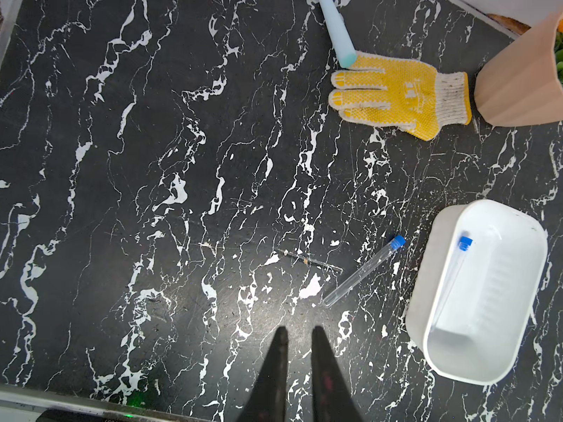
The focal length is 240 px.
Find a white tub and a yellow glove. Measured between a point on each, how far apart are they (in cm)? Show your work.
White tub: pixel (469, 346), depth ≈ 39.8 cm
Yellow glove: pixel (391, 91), depth ≈ 35.6 cm
Difference in the image plane ≈ 41.1 cm
Depth difference = 39.8 − 35.6 = 4.2 cm
Distance = √(difference in the image plane² + depth difference²) = √(41.1² + 4.2²) = 41.3 cm
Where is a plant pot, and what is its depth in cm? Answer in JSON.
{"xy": [520, 97], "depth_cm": 32.1}
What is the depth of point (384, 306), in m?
0.387
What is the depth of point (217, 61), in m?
0.327
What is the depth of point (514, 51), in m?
0.321
